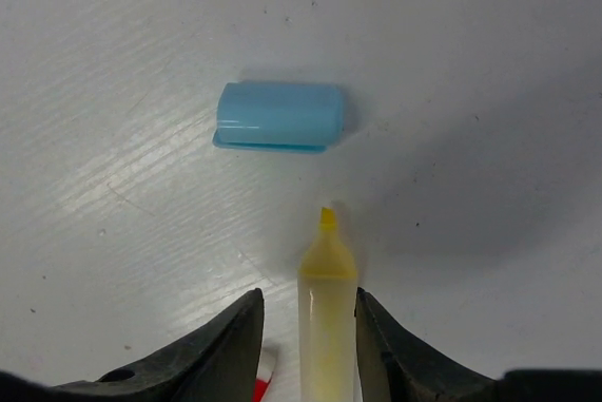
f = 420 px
[request] How far does the light blue cap located at (266, 116) extend at its longest?
[reply] 1.6 inches.
[request] How wide does the light blue cap located at (266, 116) measure?
[reply] 0.9 inches.
[request] Along the viewing direction, how far away is the light blue cap located at (266, 116)?
[reply] 5.2 inches.
